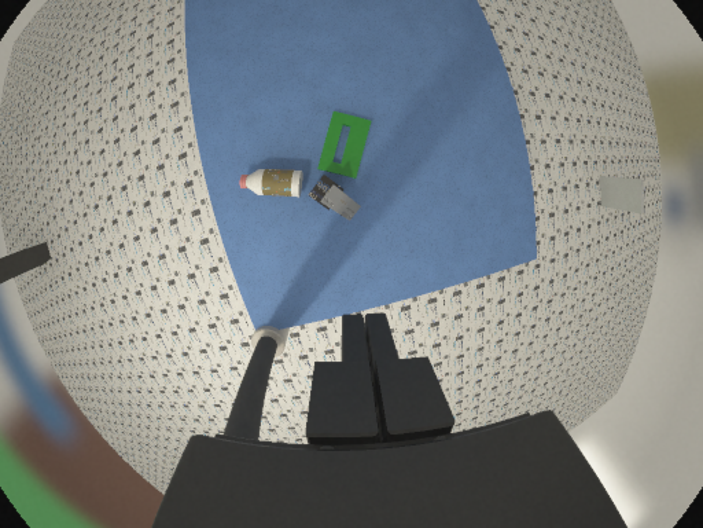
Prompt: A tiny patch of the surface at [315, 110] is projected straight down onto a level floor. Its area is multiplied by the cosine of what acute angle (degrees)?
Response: 0°

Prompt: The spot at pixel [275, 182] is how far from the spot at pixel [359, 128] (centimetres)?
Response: 20.9 cm

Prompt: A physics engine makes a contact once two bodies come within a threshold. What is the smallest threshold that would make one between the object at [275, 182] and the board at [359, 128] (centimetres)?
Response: 3.2 cm

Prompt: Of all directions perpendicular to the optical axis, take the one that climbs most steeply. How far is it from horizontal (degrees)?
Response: 17°

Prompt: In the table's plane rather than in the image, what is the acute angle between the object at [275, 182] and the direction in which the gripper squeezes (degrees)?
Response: 7°

